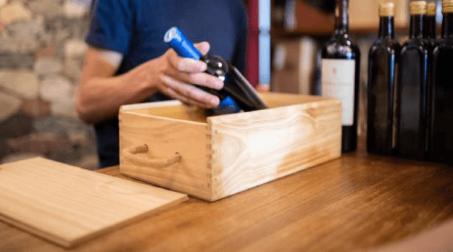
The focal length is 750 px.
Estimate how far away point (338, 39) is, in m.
1.454
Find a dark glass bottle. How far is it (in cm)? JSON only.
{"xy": [383, 86], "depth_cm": 145.0}
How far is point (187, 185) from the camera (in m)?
1.185
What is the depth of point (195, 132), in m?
1.163
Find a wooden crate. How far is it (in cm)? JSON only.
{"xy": [226, 143], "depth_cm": 116.4}
